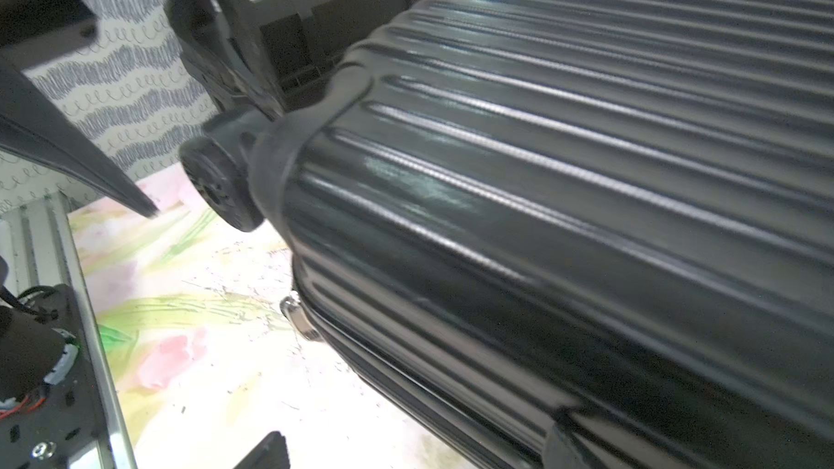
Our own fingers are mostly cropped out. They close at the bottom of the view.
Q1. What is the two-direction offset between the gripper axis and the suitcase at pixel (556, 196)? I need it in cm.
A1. Right by 3.8 cm; up by 6.8 cm.

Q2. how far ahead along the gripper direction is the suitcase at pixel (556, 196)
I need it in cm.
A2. 2.1 cm.

